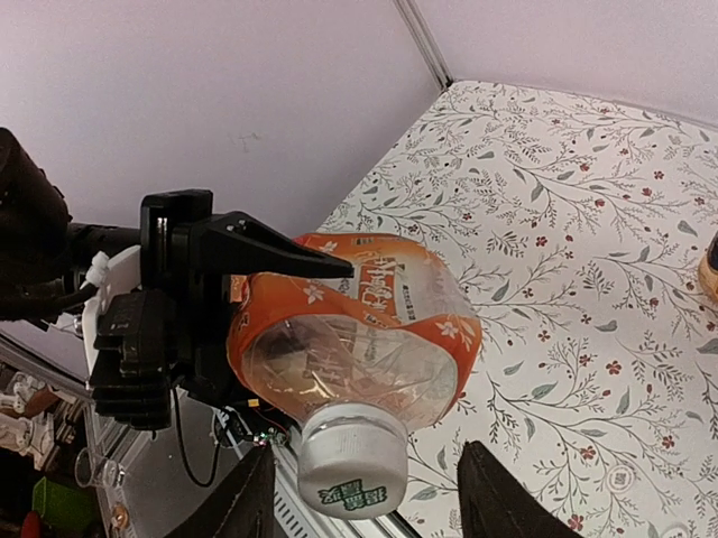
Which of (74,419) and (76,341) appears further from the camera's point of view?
(74,419)

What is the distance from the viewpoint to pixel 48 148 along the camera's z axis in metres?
0.439

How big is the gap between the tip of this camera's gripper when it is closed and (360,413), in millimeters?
14

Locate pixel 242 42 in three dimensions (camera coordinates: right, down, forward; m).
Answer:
(-0.202, -0.385, 0.557)

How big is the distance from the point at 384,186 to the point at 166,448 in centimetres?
66.0

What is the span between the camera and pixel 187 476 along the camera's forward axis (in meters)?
0.553

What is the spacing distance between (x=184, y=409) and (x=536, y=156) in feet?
2.548

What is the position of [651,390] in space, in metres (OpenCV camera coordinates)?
(0.305, 0.130, 0.306)

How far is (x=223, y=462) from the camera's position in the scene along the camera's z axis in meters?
0.536

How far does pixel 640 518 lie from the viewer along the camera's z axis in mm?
244

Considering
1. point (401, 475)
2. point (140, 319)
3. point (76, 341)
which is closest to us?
point (401, 475)

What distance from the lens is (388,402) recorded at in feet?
0.410

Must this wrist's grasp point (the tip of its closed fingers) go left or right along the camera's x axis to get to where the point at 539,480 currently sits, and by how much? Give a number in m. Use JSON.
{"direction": "right", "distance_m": 0.183}

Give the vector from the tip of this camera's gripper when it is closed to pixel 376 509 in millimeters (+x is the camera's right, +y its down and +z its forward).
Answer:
(3, 13, -5)

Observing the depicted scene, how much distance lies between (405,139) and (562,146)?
1.073 ft

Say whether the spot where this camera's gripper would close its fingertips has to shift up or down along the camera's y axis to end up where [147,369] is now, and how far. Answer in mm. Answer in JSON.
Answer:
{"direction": "up", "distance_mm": 23}

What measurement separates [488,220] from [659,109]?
0.374 metres

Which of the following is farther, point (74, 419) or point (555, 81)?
point (74, 419)

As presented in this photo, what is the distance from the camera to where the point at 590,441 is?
316 mm

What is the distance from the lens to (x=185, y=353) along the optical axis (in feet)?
0.556

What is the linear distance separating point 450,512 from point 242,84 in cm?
70.0

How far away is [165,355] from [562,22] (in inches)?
27.83

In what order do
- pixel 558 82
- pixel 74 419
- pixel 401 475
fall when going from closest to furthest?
pixel 401 475
pixel 558 82
pixel 74 419

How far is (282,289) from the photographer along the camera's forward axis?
146 millimetres

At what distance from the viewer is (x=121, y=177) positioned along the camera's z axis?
1.742 feet

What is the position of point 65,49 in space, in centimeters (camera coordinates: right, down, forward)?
(-44.7, -32.9, 39.3)

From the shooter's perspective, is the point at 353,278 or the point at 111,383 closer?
the point at 111,383
